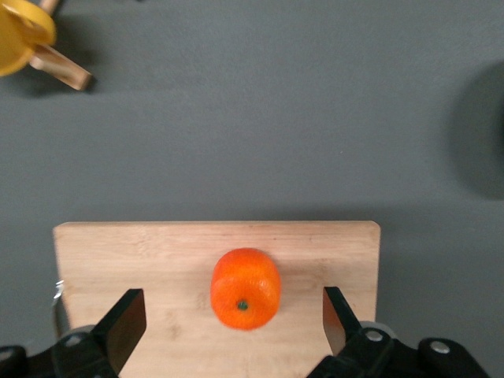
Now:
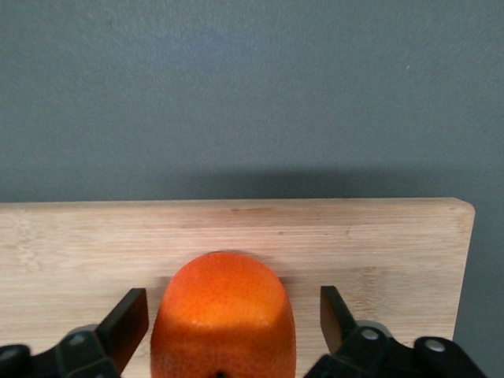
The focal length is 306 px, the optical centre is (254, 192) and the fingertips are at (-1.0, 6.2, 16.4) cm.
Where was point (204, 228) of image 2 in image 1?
[234, 236]
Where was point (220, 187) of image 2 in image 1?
[242, 214]
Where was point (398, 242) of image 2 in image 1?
[338, 245]
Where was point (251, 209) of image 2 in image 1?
[259, 225]
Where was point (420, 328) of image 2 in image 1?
[356, 296]
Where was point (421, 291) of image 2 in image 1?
[354, 273]
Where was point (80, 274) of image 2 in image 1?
[168, 260]
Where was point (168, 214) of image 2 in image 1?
[215, 228]
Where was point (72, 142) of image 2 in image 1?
[166, 190]
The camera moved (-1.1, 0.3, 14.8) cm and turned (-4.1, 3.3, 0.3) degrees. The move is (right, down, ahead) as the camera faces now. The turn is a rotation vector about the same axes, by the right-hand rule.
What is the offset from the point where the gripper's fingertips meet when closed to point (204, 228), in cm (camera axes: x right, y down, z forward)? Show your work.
Same point in image 1: (234, 236)
Lens distortion: small
Corrected for the turn = (234, 236) rotated by (4.1, -3.3, -0.3) degrees = (217, 214)
Disparity in y = 214 − 228 = -14 px
Pixels from centre = 214 − 192 = 22 px
Depth = (focal length × move down − pixels from centre × move ahead) / disparity = (306 × 0.3 − 22 × 14.8) / (-14) = (91.8 − 325.6) / (-14) = -233.8 / (-14) = 16.7 cm
Right of the camera = (x − centre x) × depth / focal length = (204 − 254) × 16.7 / 306 = -2.7 cm
Down from the camera = (y − centre y) × depth / focal length = (228 − 192) × 16.7 / 306 = 2.0 cm
From the fingertips = (right, down, depth) − fingertips = (-2.7, 2.0, 16.7) − (-1.0, 6.2, 16.4) = (-1.7, -4.2, 0.3) cm
Would closing now pinch that exact spot? no
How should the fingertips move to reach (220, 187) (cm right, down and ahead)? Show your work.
Same point in image 1: (242, 214)
Lens distortion: small
Corrected for the turn = (242, 214) rotated by (4.1, -3.3, -0.3) degrees = (224, 192)
Disparity in y = 192 − 187 = 5 px, too small to triangulate
Estimated depth ≈ 17.0 cm
Right of the camera = (x − centre x) × depth / focal length = (220 − 254) × 17.0 / 306 = -1.9 cm
Down from the camera = (y − centre y) × depth / focal length = (187 − 192) × 17.0 / 306 = -0.3 cm
From the fingertips = (right, down, depth) − fingertips = (-1.9, -0.3, 17.0) − (-1.0, 6.2, 16.4) = (-0.9, -6.5, 0.6) cm
Would closing now pinch that exact spot? no
